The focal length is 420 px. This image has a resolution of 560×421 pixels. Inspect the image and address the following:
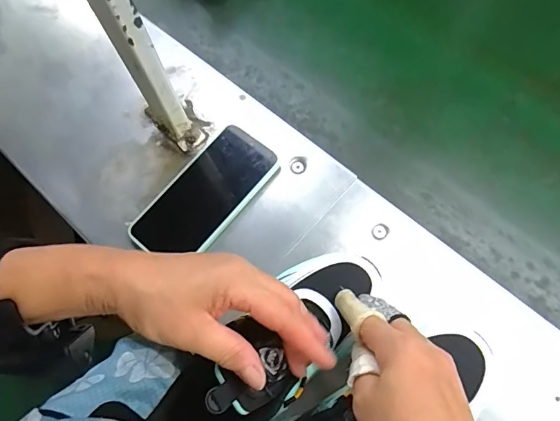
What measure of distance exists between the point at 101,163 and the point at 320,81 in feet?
0.88

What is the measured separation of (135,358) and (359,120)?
1.160 ft

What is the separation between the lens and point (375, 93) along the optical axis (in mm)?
495

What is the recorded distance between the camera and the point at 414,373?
236mm

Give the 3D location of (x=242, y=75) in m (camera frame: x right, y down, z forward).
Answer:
(-0.046, -0.167, 0.517)

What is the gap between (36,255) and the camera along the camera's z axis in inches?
10.03

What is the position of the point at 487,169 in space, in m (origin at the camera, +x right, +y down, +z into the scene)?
(0.221, -0.044, 0.448)

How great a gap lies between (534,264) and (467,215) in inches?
2.98

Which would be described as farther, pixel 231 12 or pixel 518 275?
pixel 231 12

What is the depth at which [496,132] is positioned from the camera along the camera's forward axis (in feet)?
1.51

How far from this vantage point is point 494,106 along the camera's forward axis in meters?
0.48

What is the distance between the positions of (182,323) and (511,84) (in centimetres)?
45.8

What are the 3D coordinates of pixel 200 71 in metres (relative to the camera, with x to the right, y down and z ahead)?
(-0.094, -0.165, 0.500)

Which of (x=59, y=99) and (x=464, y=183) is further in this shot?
(x=59, y=99)

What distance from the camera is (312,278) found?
359mm

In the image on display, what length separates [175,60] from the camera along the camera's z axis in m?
0.49

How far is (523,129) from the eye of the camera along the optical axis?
0.46m

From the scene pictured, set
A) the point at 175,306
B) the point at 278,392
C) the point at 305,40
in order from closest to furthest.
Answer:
the point at 175,306, the point at 278,392, the point at 305,40

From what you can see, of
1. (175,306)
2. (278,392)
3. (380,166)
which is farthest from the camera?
(380,166)

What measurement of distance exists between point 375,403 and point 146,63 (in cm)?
30.8

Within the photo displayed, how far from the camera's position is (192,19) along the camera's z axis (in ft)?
1.86

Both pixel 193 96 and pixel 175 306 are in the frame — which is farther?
pixel 193 96

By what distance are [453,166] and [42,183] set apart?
1.453ft
